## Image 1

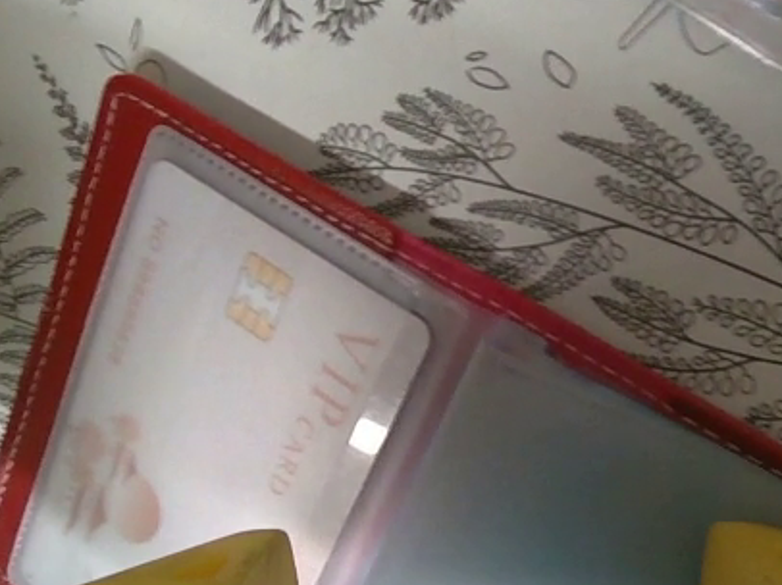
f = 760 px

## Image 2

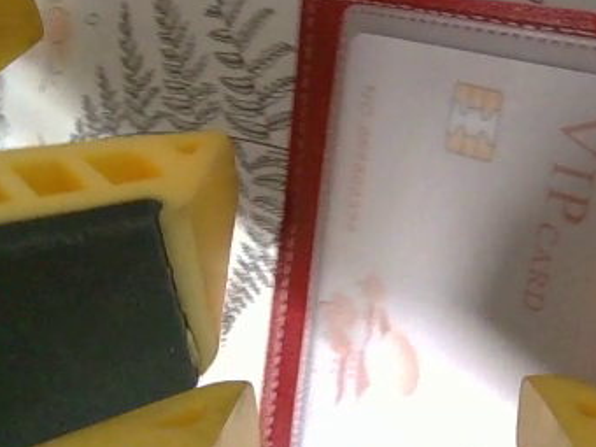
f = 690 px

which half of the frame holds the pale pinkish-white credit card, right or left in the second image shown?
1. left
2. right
2

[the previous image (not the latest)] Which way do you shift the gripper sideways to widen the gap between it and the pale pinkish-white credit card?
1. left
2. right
2

